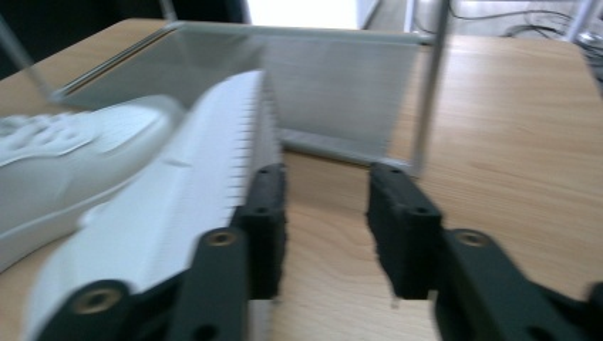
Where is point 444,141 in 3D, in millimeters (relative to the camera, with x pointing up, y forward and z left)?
(27, 289, -134)

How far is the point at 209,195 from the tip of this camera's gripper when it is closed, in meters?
0.059

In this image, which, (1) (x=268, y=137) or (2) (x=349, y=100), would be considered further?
(2) (x=349, y=100)

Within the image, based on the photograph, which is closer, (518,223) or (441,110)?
(518,223)

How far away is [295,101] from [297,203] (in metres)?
0.147

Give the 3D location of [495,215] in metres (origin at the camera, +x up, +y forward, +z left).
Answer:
(-0.034, 0.229, -0.145)

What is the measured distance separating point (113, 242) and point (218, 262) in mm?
103

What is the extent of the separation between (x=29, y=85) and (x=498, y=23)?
89.05 inches

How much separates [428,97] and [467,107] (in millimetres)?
144

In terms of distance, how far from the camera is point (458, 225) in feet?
0.742

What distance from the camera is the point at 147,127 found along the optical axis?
25.8cm

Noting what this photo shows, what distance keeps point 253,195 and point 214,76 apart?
376mm

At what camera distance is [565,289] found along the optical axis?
0.190 metres

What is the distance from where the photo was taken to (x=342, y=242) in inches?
8.94

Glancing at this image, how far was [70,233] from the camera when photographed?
0.843ft

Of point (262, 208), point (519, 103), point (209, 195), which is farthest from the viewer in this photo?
point (519, 103)

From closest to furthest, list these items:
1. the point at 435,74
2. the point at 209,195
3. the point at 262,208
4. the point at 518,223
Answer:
the point at 262,208
the point at 209,195
the point at 435,74
the point at 518,223

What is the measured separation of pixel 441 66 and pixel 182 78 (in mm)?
344

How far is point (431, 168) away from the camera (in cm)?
26.7

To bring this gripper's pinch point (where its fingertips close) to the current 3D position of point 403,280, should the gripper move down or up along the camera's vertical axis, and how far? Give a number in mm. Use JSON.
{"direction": "down", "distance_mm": 21}

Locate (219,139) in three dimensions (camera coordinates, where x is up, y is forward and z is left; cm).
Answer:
(1.6, 16.0, 4.2)

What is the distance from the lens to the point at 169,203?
0.144 metres

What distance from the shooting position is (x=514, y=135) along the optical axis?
286 millimetres

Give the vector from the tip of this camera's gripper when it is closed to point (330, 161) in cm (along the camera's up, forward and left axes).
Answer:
(1.5, 17.4, -1.9)

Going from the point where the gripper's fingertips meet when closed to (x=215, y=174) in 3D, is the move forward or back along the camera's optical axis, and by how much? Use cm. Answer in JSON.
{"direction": "forward", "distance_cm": 3.6}

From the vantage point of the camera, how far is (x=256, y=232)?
0.075 m
